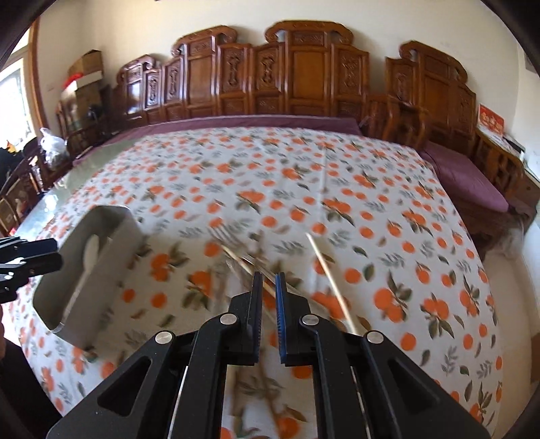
Which lies at a shorter distance from the camera: point (162, 211) or point (328, 71)?
=> Point (162, 211)
Assess if point (273, 163) is at a larger distance from the camera than point (165, 325).
=> Yes
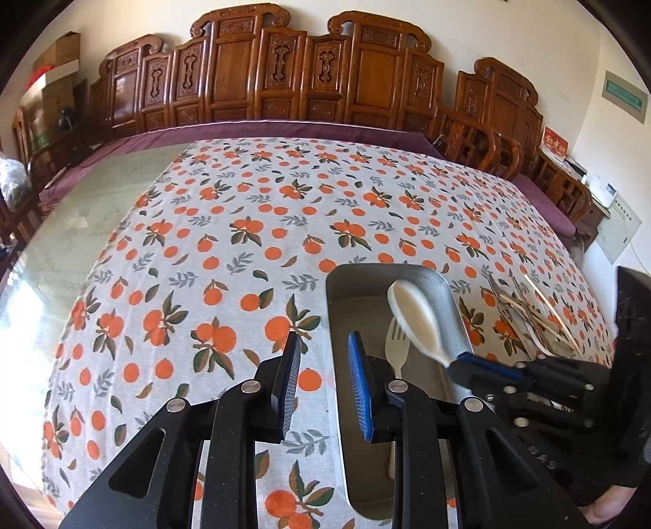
Which lies at a shorter distance from the camera: point (360, 135) or point (149, 315)?
=> Point (149, 315)
Assess if point (416, 186) is at a larger distance from the camera than point (254, 77).
=> No
